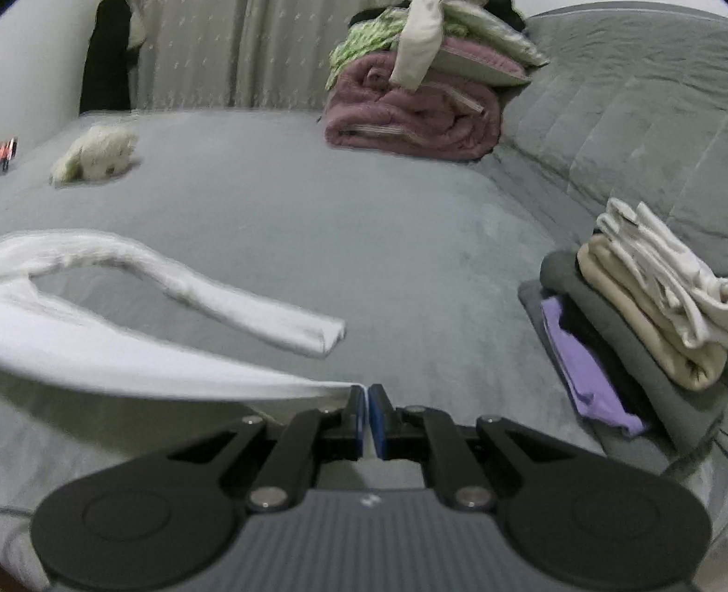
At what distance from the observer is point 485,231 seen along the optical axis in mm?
576

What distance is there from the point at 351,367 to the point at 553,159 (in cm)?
71.0

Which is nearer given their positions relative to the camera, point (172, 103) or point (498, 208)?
point (498, 208)

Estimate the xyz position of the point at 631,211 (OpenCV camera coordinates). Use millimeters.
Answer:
(261, -87, 257)

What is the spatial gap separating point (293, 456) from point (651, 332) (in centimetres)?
32.4

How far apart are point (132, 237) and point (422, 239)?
0.443 m

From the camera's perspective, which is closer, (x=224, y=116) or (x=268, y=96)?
(x=224, y=116)

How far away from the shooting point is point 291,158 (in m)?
0.786

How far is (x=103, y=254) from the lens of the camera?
0.349 meters

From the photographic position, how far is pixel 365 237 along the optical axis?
0.499m

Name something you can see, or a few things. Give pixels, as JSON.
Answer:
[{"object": "cloth", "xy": [107, 350]}, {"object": "grey headboard", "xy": [642, 109]}]

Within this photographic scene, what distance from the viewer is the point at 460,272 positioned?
456mm

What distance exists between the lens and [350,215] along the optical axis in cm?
56.0

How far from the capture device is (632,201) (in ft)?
1.459

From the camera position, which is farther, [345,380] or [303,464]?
[345,380]

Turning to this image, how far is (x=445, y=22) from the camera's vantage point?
75.9 cm

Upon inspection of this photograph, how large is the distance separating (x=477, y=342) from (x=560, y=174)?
1.815 ft

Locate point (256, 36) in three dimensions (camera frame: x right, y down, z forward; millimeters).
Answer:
(-770, -1868, 1873)
